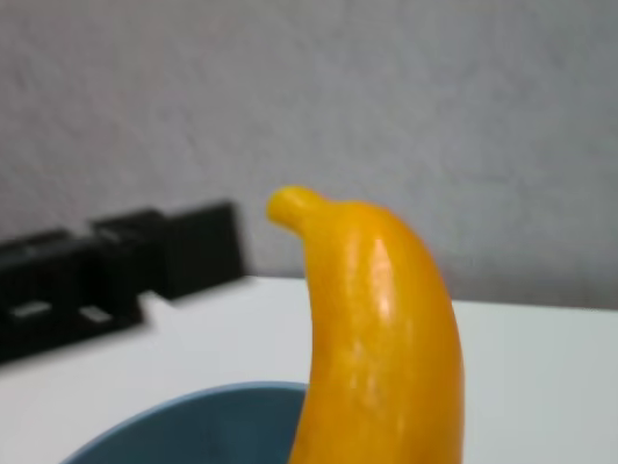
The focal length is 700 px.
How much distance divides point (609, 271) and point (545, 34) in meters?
0.190

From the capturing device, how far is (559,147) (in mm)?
521

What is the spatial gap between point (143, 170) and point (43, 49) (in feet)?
0.529

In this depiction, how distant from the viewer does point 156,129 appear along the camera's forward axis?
0.723 metres

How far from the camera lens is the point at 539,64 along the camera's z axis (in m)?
0.501

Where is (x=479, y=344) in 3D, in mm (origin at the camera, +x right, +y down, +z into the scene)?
(126, 83, 521)

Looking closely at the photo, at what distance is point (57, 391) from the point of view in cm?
60.0

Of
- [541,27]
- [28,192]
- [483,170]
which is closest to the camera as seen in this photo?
[541,27]

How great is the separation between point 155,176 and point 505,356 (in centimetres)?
42.3

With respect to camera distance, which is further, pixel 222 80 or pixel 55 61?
pixel 55 61

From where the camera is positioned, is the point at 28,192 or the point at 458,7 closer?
the point at 458,7

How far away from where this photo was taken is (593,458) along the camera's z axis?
0.388 m

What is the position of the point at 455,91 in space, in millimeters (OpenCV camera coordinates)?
(114, -109, 541)

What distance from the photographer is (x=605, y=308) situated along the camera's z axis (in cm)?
56.2

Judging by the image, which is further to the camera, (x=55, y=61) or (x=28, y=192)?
(x=28, y=192)

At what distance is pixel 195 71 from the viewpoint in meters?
0.664

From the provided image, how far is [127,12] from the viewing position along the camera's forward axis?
67.1cm

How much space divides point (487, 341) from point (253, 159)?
0.284m

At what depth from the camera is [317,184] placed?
0.650m

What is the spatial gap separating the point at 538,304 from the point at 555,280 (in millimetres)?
28

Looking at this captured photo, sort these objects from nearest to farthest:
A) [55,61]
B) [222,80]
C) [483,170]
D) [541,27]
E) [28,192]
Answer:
[541,27]
[483,170]
[222,80]
[55,61]
[28,192]

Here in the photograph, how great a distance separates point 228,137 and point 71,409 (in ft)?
0.920

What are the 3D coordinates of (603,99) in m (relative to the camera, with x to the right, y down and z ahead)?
(0.206, -0.093, 0.491)
